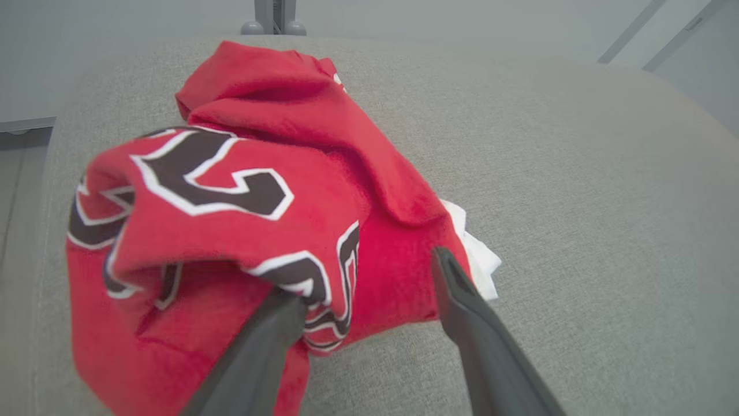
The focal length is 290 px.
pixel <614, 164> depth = 27.0 centimetres
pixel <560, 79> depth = 33.6 centimetres
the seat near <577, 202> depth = 22.8 centimetres
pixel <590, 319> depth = 17.7 centimetres
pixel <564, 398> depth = 14.9 centimetres
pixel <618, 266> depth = 20.5 centimetres
